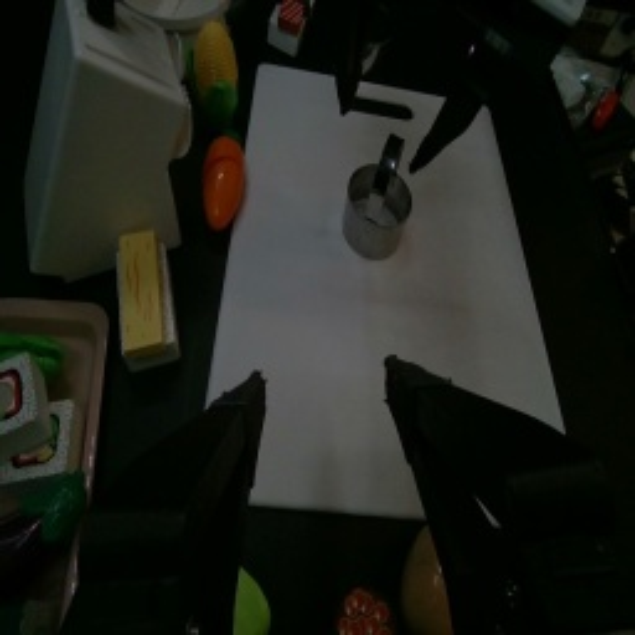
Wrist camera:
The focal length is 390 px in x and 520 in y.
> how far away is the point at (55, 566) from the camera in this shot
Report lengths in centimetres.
Its depth is about 21.3 cm.
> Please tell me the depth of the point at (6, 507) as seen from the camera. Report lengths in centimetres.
Estimated at 21.6 cm.
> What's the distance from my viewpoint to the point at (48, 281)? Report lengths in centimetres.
I'd estimate 29.0 cm.
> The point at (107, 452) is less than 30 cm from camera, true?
yes
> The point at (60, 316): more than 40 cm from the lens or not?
no
